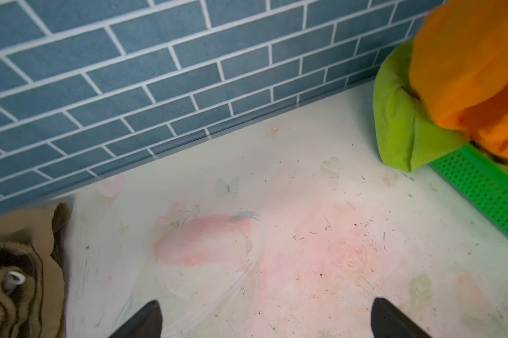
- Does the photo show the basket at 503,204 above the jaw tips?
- yes
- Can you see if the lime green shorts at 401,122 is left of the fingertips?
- no
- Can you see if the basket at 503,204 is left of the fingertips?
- no
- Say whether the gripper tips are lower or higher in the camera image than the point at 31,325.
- higher
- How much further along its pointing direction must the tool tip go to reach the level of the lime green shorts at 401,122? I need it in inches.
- around 10.3 inches
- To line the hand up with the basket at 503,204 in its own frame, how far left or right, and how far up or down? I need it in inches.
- right 12.8 inches / down 2.6 inches
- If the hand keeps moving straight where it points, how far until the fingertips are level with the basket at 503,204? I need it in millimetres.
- around 182 millimetres
